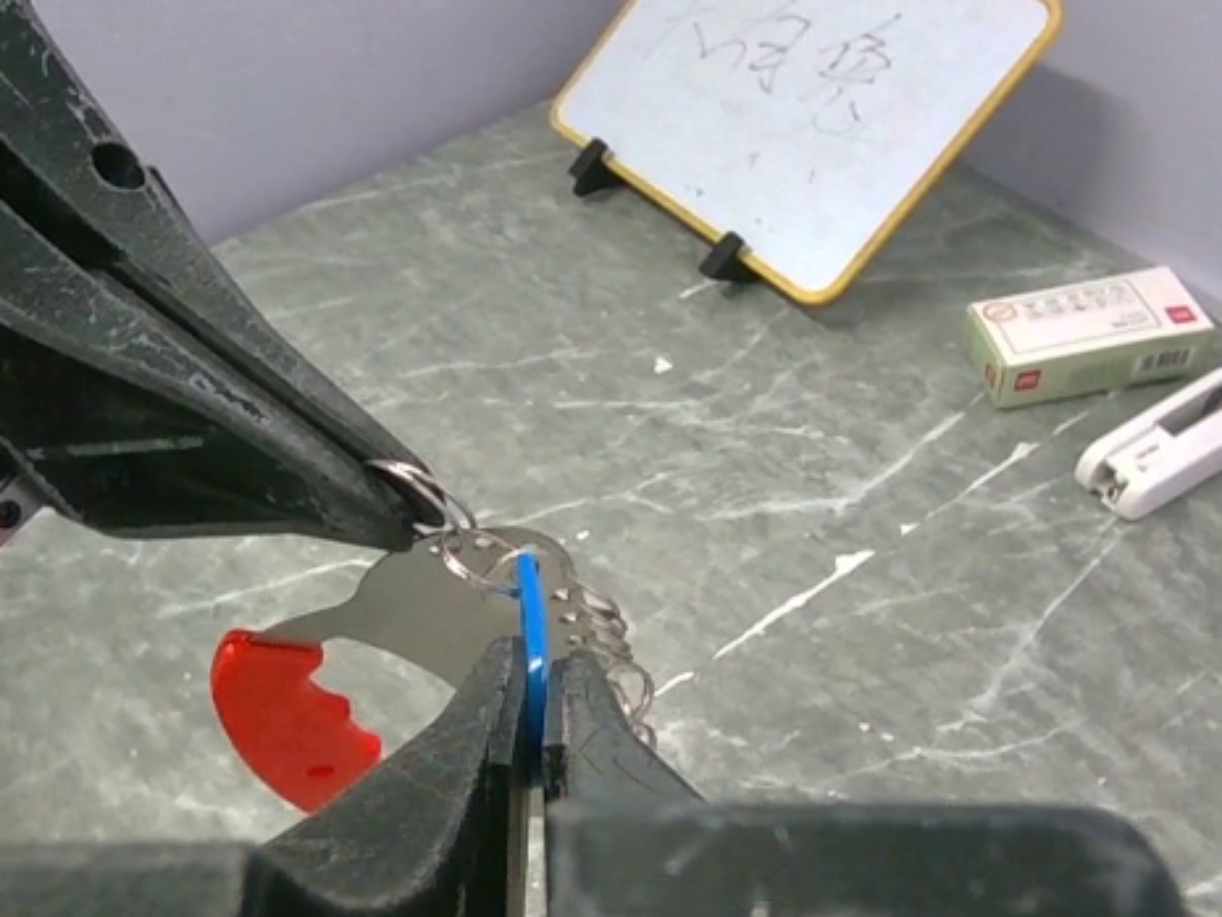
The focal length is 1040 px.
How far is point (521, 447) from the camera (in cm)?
58.8
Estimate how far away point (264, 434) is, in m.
0.18
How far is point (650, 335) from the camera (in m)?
0.64
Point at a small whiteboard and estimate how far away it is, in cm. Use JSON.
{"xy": [800, 67], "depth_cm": 64.5}
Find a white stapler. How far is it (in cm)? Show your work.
Location: (1191, 434)
Edges: (1155, 404), (1200, 478)
Size in pixels = √((1200 − 1155)² + (478 − 404)²) = 87 px
True size ≈ 4.2 cm
Distance from the camera = focal length × true size ÷ size in pixels = 1040 × 4.2 ÷ 87 = 50.2 cm
